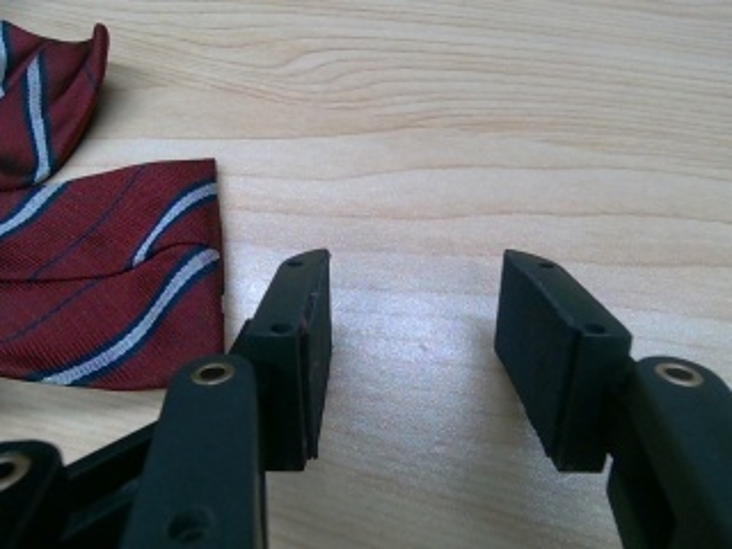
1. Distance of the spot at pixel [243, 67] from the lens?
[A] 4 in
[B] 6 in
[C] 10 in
B
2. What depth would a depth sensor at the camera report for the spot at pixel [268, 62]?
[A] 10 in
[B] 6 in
B
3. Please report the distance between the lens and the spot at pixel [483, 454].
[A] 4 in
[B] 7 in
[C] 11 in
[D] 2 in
A
